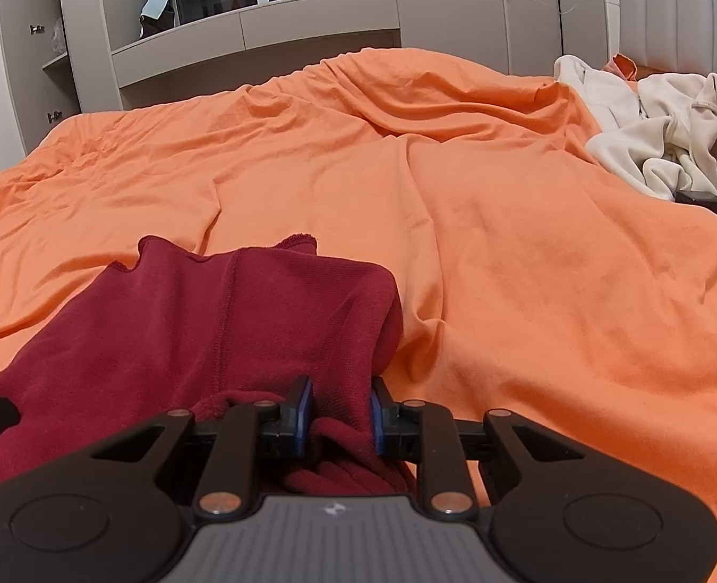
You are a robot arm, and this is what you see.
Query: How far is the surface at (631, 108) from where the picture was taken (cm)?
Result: 48.4 centimetres
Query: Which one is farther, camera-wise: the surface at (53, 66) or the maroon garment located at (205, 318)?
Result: the surface at (53, 66)
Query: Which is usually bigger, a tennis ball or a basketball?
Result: a basketball
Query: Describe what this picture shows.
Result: A black gripper is at a crumpled maroon cloth on a surface covered by a wrinkled orange sheet, with cream fabric to the right and pale cabinets behind.
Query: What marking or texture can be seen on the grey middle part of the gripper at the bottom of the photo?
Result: parallel ridges
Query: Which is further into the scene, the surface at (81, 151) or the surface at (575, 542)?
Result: the surface at (81, 151)
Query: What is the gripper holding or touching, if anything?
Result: a dark red piece of fabric
